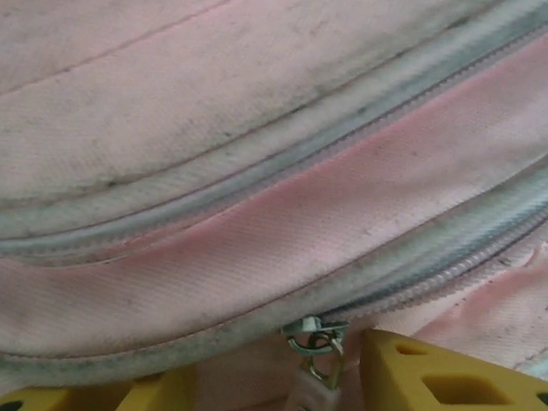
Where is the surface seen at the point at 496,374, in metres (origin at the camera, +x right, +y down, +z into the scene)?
(0.038, 0.029, 0.070)

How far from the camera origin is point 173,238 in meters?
0.075

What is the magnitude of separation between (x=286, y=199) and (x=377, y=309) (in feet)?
0.087

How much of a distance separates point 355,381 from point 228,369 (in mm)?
29

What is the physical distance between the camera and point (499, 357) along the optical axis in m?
0.098

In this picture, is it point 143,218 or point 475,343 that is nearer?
point 143,218

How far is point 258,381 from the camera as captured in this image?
3.61 inches

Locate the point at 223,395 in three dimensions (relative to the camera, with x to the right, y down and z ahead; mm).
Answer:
(-11, 43, 92)

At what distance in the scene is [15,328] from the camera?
69 mm

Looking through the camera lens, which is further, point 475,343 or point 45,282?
point 475,343

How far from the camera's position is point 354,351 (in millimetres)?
92

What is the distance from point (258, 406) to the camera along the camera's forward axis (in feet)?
0.310

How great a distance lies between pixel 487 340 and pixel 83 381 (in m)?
0.089

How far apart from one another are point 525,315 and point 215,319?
0.078 m

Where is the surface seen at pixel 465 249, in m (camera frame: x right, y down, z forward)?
(0.036, 0.008, 0.076)

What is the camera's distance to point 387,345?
0.269ft

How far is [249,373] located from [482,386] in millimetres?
47

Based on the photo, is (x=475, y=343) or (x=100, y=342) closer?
(x=100, y=342)

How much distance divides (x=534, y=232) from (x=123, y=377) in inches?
3.23

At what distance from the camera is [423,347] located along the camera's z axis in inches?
3.18

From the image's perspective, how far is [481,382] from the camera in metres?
0.070
